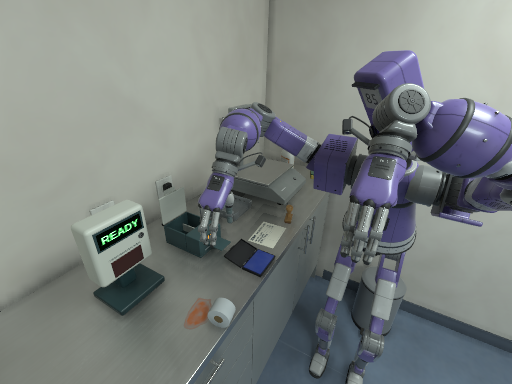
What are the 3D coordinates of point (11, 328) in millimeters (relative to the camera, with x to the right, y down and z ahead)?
(-622, 347, 644)

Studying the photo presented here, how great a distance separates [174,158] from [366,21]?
116.1cm

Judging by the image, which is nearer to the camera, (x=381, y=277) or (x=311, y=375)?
(x=381, y=277)

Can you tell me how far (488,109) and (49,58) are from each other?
0.94 meters

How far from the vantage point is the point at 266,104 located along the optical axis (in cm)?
170.1

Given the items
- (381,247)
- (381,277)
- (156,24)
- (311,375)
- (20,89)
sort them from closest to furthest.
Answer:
(20,89) < (156,24) < (381,247) < (381,277) < (311,375)

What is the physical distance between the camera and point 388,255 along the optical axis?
1.11m

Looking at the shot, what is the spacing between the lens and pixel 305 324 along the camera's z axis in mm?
1666

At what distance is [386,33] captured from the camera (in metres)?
1.24

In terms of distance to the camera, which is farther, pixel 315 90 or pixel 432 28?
pixel 315 90

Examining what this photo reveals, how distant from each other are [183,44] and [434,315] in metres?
2.14

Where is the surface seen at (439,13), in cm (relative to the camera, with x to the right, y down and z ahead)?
(81.6, -79.4, 112.6)

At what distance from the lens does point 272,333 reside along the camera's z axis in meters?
1.26

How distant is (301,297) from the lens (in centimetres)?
185.8

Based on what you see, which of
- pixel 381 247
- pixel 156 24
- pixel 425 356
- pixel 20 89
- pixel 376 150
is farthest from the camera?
pixel 425 356

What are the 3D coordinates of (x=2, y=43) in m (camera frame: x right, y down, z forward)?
(-0.572, -0.335, 0.571)

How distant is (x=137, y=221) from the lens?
688 millimetres

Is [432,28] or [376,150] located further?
[432,28]

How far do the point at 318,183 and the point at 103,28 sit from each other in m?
0.81

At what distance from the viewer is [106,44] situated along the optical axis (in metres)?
0.76

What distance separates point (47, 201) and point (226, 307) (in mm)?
591

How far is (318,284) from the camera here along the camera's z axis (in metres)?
1.97

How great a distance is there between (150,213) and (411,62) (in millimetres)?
1012
